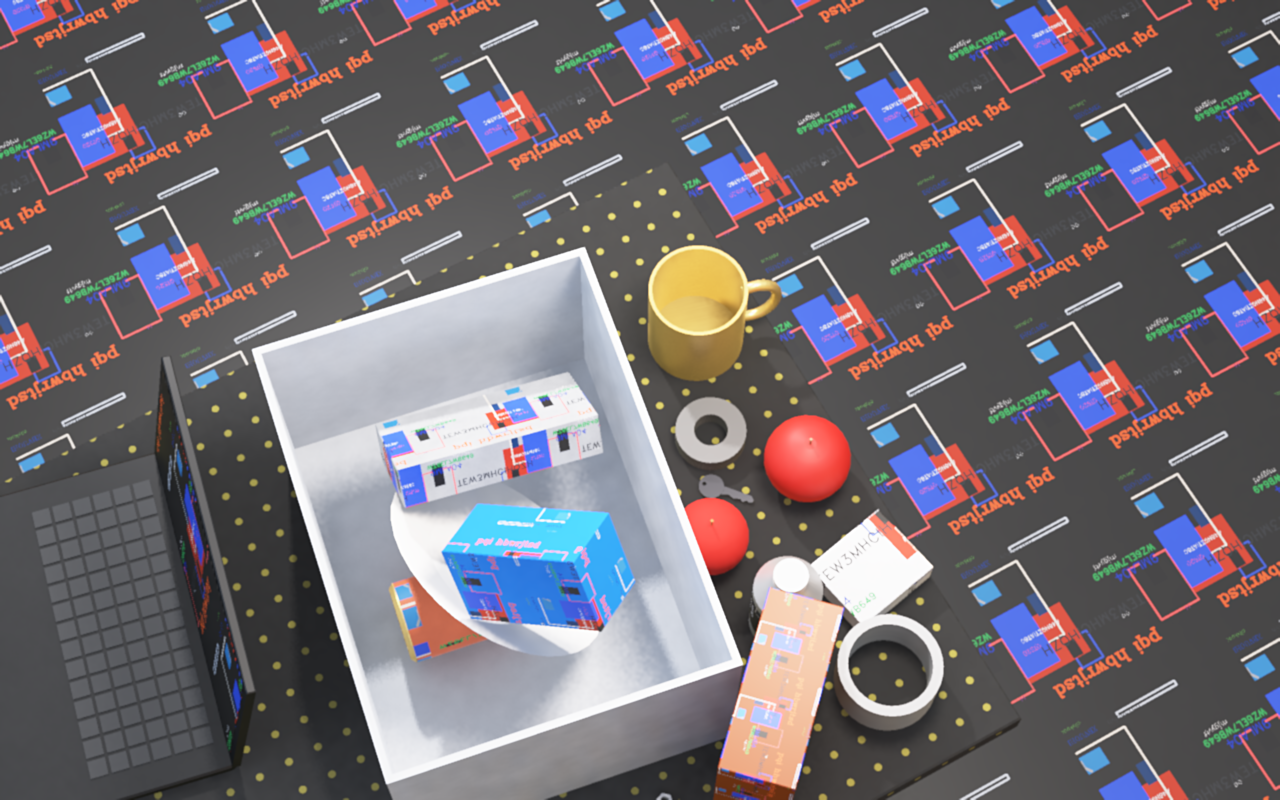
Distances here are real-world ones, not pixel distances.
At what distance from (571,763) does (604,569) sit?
0.646 feet

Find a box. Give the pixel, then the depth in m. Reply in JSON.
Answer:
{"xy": [871, 570], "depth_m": 2.092}

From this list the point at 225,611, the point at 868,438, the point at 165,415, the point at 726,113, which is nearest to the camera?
the point at 225,611

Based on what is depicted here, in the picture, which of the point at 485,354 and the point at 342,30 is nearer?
the point at 485,354

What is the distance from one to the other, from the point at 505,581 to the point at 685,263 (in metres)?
0.42

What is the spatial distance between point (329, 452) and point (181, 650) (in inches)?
9.14

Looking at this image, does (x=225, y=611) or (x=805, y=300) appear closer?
(x=225, y=611)

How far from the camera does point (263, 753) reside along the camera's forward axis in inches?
80.75

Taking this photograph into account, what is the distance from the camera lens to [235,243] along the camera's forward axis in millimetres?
3274

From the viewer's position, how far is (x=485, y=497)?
2.08 meters

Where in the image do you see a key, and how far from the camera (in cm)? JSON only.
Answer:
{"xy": [719, 489], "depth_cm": 215.0}

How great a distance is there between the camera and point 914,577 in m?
2.09

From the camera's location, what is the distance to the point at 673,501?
1.91 metres

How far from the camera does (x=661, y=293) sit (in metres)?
2.19

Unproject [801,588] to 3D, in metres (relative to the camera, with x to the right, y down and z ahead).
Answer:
(0.140, 0.163, 1.984)

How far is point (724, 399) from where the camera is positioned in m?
2.19

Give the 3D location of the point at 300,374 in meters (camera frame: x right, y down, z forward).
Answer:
(-0.300, -0.023, 2.027)

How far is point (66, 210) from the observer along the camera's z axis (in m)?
3.29

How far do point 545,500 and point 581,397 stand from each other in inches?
6.40
